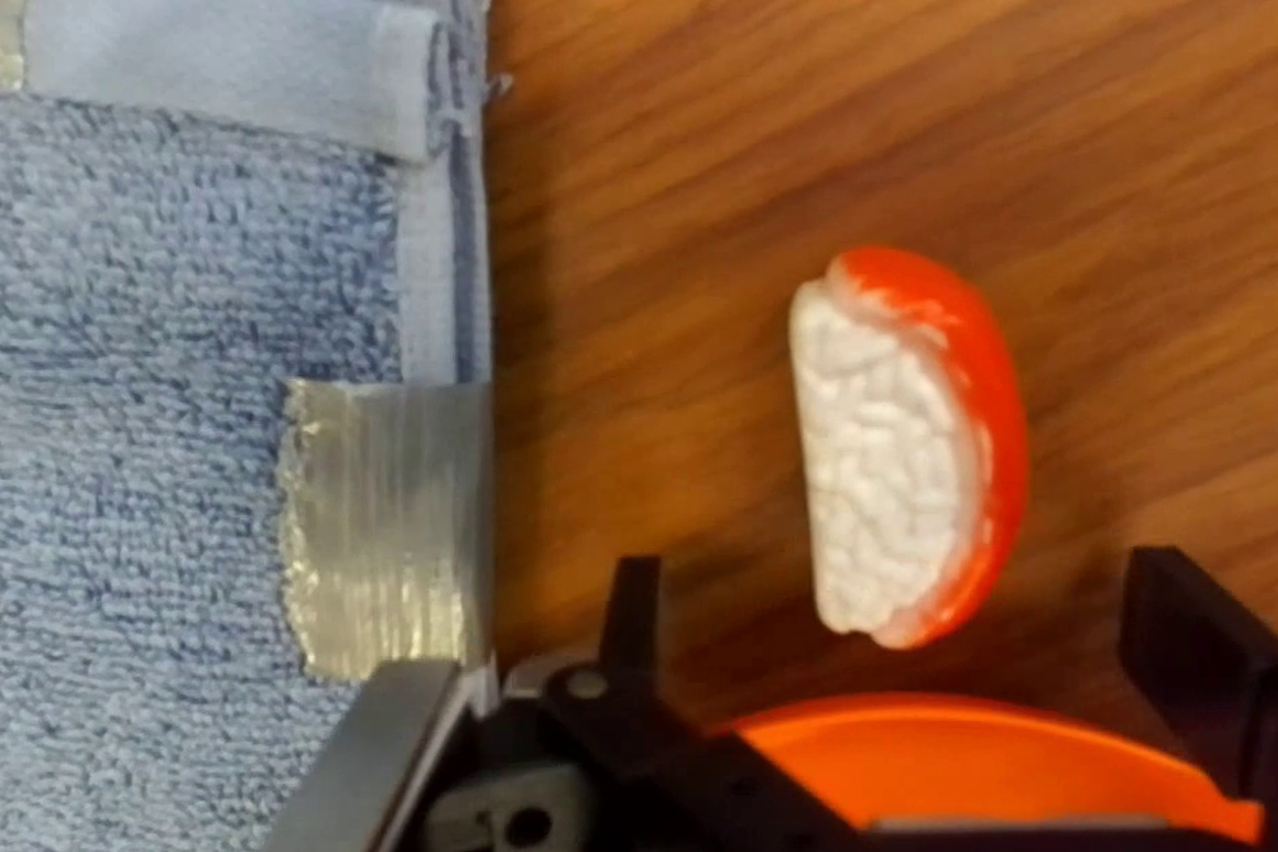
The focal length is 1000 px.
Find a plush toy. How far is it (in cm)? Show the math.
Pixel: (879, 461)
Endpoints: (894, 250), (933, 641)
Apparent size = √((933 − 894)² + (641 − 250)²) = 393 px
True size ≈ 5.7 cm
Depth = focal length × true size ÷ apparent size = 1000 × 5.7 ÷ 393 = 14.5 cm
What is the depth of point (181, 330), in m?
0.143
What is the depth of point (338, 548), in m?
0.154
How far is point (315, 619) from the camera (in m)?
0.157
